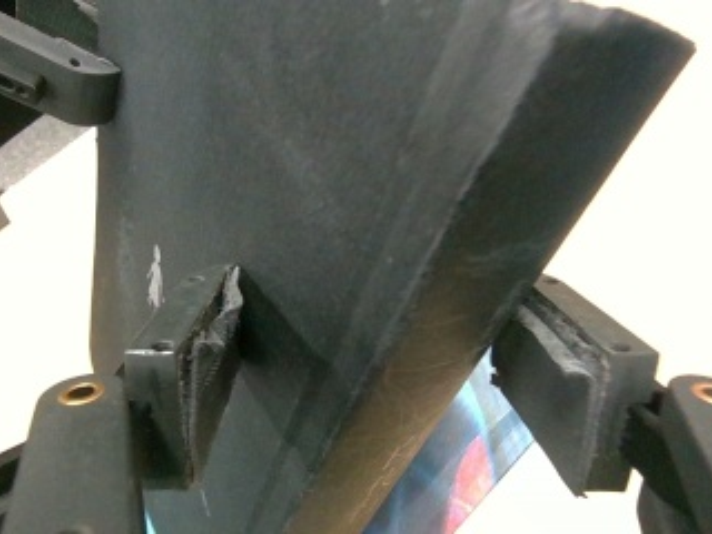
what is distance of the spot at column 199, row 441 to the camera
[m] Close to 0.069 m.
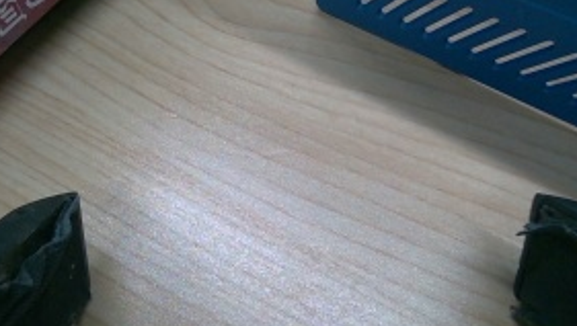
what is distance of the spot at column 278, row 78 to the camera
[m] Close to 0.123 m.
